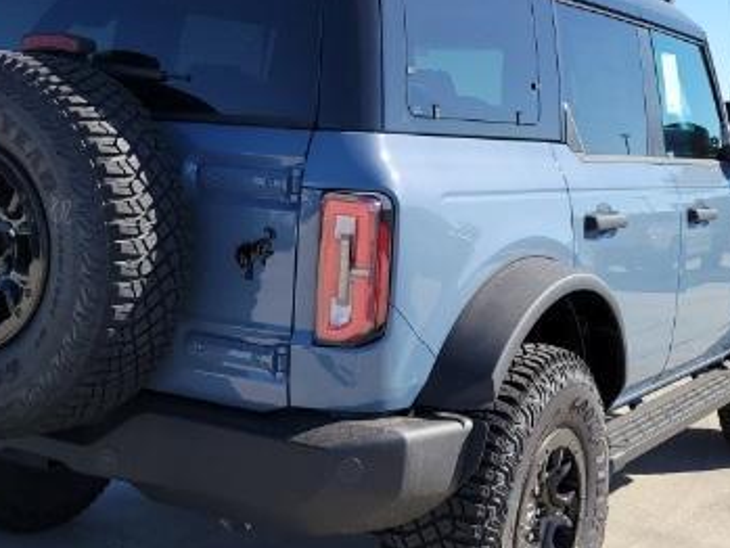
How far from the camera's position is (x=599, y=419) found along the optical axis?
10.9 ft

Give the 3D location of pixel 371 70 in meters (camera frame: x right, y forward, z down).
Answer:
(0.01, 2.72, -0.49)

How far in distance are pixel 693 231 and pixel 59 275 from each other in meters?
2.62

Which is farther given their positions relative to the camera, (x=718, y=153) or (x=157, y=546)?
(x=718, y=153)

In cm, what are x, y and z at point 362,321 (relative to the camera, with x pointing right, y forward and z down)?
(-1, 260, 11)

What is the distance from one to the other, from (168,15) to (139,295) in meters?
0.89

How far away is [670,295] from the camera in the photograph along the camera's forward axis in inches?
163

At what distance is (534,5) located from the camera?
3.47 meters

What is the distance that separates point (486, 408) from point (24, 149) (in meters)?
1.30

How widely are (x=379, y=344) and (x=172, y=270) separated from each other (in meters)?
0.51

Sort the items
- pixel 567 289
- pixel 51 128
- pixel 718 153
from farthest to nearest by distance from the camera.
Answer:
pixel 718 153 > pixel 567 289 > pixel 51 128

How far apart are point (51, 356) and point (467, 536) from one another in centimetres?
111

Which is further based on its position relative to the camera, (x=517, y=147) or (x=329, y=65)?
(x=517, y=147)

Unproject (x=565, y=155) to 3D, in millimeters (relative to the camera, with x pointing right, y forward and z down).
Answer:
(602, 3478, -357)

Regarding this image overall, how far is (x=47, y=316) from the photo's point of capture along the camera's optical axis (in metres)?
2.50

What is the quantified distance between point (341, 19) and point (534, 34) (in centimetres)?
91

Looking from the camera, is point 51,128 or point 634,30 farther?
point 634,30

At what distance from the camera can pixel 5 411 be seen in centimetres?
257

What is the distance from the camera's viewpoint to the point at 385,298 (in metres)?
2.61

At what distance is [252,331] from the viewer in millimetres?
2679

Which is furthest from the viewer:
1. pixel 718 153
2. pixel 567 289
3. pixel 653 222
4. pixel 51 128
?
pixel 718 153

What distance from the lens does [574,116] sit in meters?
3.62
